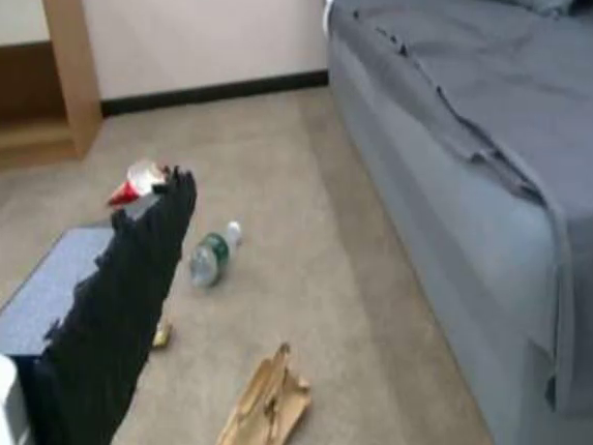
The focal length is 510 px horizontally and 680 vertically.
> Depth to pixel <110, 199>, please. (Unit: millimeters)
1385
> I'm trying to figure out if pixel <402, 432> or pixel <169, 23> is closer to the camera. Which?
pixel <402, 432>
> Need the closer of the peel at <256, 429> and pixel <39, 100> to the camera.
peel at <256, 429>
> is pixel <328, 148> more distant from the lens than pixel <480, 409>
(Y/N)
Y
